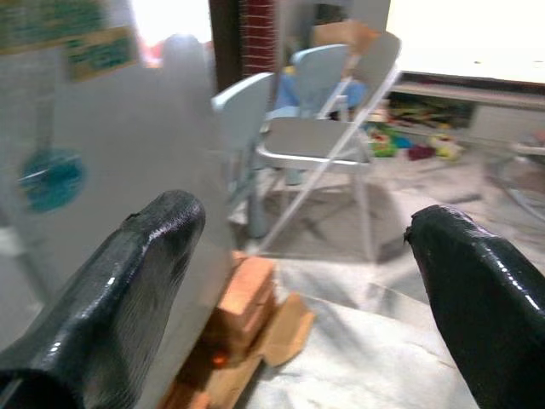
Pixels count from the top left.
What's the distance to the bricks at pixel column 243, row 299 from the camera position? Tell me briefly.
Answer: Looks like 877 mm.
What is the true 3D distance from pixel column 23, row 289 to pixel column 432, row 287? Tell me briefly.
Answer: Approximately 457 mm.
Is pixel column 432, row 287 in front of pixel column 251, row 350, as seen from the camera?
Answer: Yes.
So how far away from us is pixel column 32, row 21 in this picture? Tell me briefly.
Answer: Roughly 328 mm from the viewpoint.
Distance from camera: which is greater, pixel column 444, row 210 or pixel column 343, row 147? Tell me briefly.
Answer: That's pixel column 343, row 147.
